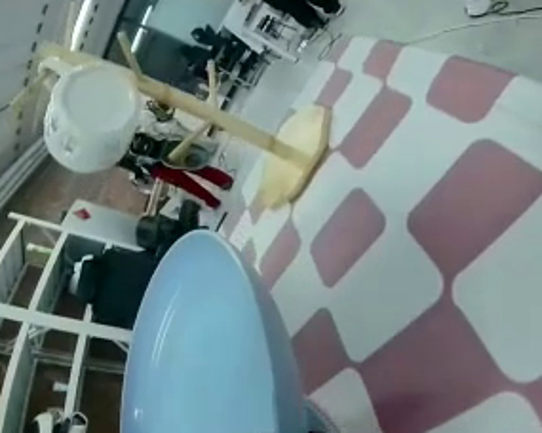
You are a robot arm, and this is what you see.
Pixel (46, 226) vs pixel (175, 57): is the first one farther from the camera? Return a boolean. False
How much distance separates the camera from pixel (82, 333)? 178 cm.
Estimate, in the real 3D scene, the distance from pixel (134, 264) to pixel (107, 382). 111 cm.
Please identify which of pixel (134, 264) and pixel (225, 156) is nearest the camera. Pixel (134, 264).
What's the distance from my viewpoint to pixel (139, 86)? 31 cm.
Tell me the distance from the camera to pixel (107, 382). 207 cm.
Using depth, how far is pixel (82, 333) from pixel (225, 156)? 279 cm.
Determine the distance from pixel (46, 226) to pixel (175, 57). 398 cm.
